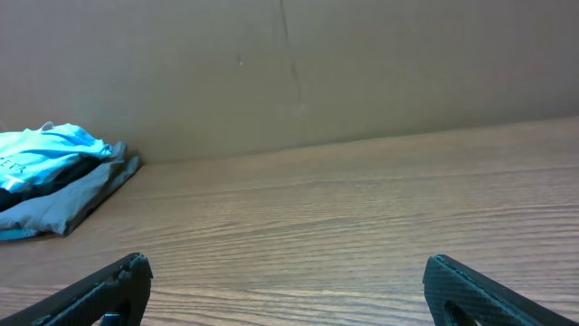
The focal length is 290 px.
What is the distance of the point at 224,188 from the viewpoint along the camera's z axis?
1.805 feet

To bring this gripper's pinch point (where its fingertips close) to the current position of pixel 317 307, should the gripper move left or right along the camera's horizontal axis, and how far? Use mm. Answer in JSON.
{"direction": "right", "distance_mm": 31}

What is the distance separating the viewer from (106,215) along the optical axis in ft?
1.811

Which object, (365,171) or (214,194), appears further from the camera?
(214,194)

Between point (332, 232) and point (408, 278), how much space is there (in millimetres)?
111

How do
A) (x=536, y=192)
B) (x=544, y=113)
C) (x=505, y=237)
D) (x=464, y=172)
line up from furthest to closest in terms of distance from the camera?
(x=544, y=113) > (x=464, y=172) > (x=536, y=192) > (x=505, y=237)

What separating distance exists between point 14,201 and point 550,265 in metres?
0.802

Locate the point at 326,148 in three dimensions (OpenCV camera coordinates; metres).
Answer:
(0.082, -0.029, 0.618)

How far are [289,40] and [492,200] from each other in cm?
40.9

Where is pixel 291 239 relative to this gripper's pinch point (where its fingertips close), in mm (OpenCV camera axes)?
(6, 67, 291)

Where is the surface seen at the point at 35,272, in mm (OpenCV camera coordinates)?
(-379, 166, 439)

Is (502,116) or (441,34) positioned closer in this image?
(441,34)

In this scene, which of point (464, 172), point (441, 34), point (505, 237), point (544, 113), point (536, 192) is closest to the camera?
point (505, 237)

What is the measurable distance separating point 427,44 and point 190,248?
50.8 centimetres

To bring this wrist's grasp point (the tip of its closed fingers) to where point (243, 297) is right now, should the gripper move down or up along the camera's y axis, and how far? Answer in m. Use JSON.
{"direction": "down", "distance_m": 0.112}

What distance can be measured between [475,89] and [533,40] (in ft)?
0.345

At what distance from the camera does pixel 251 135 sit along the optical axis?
2.136 ft

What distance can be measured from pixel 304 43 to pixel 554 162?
427 mm

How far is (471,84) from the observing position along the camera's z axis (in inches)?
20.74

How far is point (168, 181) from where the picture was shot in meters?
0.633

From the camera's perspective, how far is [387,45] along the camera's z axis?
515 millimetres

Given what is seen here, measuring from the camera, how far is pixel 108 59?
24.09 inches

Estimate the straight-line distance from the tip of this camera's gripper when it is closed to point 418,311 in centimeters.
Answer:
22.8

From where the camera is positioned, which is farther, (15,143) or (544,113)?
(15,143)

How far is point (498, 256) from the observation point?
0.295 meters

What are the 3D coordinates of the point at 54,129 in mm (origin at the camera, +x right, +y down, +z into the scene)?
(-483, -68, 604)

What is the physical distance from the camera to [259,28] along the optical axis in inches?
20.92
